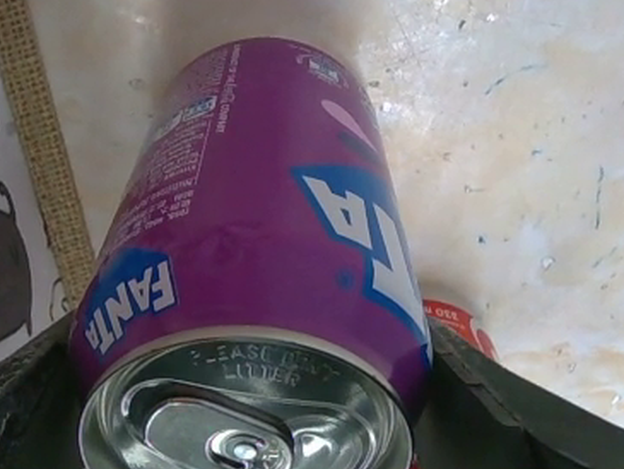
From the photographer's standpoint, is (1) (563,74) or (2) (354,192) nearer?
(2) (354,192)

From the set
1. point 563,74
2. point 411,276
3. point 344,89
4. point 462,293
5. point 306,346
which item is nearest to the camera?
point 306,346

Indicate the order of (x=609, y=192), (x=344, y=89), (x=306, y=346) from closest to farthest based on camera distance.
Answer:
(x=306, y=346) → (x=344, y=89) → (x=609, y=192)

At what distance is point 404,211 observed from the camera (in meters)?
0.220

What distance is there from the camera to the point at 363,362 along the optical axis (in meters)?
0.097

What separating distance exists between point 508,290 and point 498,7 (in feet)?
0.337

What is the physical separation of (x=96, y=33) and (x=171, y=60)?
2.2 cm

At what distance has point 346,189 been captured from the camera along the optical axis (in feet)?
0.399

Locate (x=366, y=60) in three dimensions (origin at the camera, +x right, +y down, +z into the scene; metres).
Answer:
(0.015, -0.049, 0.189)

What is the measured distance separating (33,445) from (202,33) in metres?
0.123

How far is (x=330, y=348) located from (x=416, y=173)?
12.6 cm

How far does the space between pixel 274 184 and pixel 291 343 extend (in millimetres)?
32

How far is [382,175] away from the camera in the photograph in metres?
0.144

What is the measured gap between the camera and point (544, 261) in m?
0.235

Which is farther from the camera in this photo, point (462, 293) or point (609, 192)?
point (462, 293)

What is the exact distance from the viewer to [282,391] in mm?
101

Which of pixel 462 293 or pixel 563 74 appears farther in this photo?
pixel 462 293

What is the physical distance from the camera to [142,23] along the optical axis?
0.590 ft

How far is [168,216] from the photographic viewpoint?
0.108 metres

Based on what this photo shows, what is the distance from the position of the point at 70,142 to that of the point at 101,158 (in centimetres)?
1.0

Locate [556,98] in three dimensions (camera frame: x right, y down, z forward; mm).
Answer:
(71, -40, 199)

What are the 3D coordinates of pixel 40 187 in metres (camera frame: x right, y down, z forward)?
(-0.083, -0.014, 0.199)

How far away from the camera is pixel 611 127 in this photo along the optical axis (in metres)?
0.205
